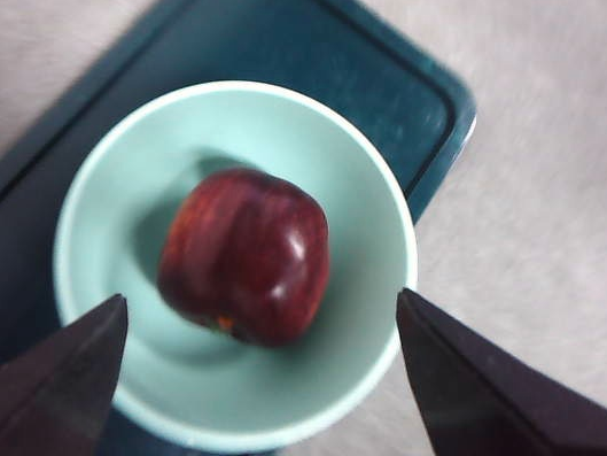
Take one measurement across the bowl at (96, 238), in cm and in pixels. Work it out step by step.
Actual size ≈ 12.6 cm
Edges: (139, 108), (336, 421)
Size in pixels = √((336 - 139)² + (421 - 108)²) = 370 px
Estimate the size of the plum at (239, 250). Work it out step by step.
Actual size ≈ 6.4 cm
Edges: (171, 224), (326, 285)
Size in pixels = √((326 - 171)² + (285 - 224)²) = 167 px
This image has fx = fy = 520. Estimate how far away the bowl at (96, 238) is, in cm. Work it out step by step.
Depth = focal length × actual size / size in pixels = 520 × 12.6 / 370 = 17.7 cm
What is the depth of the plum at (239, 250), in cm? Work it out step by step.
Depth = focal length × actual size / size in pixels = 520 × 6.4 / 167 = 19.9 cm
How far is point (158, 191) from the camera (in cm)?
22.7
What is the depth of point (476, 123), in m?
0.278
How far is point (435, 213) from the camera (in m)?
0.260
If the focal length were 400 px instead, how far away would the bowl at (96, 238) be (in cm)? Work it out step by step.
Depth = focal length × actual size / size in pixels = 400 × 12.6 / 370 = 13.6 cm
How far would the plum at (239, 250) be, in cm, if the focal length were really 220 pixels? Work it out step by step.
Depth = focal length × actual size / size in pixels = 220 × 6.4 / 167 = 8.4 cm
